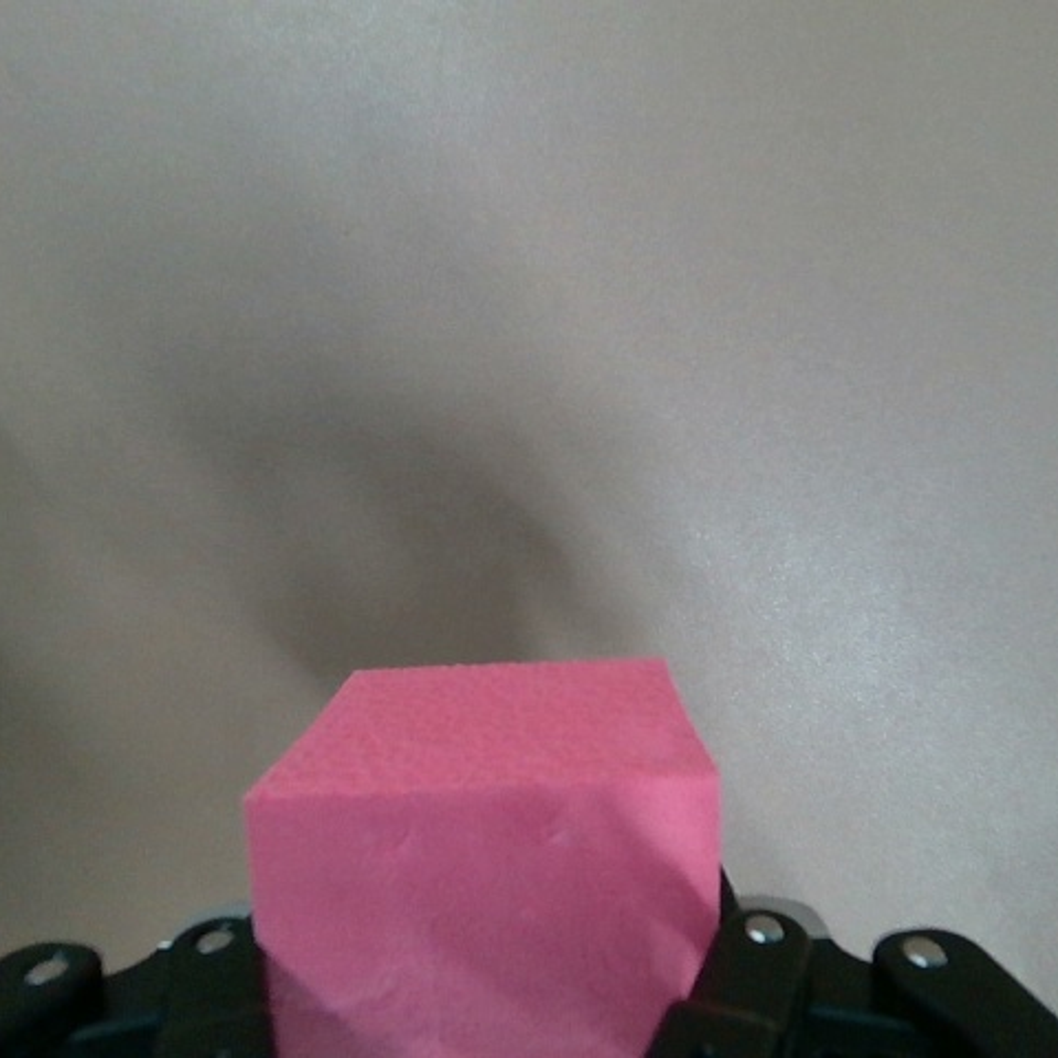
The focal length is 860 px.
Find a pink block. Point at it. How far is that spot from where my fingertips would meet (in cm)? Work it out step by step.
Where the fingertips would meet: pixel (511, 843), depth ~ 16.4 cm
Pink block: pixel (486, 838), depth ~ 10.7 cm
Ahead = object depth - fingertip depth = 10.7 - 16.4 = -5.7 cm
Right of the fingertips ~ 0.1 cm
Down from the fingertips ~ -2.1 cm
Distance = sqrt(ahead**2 + right**2 + down**2) = sqrt((-5.7)**2 + 0.1**2 + (-2.1)**2) = 6.1 cm
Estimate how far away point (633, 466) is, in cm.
25.1
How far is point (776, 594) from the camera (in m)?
0.25
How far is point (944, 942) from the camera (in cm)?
10.5
